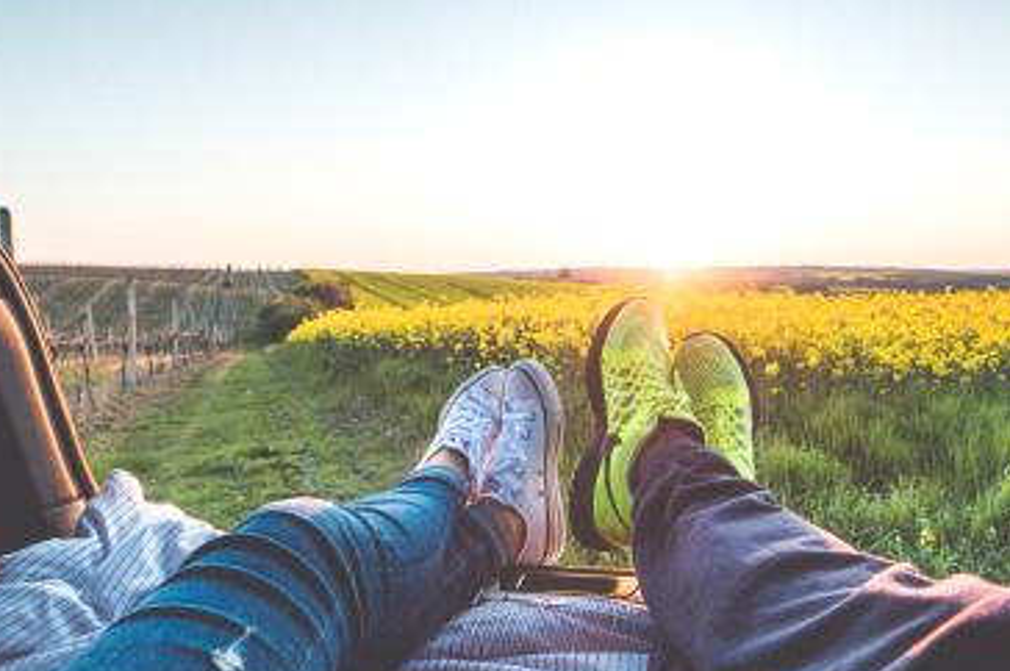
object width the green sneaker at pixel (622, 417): 127 millimeters
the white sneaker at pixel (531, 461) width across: 84 millimeters
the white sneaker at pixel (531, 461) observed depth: 1002 millimeters
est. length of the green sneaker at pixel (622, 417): 298 millimeters
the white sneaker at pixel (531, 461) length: 226 millimeters
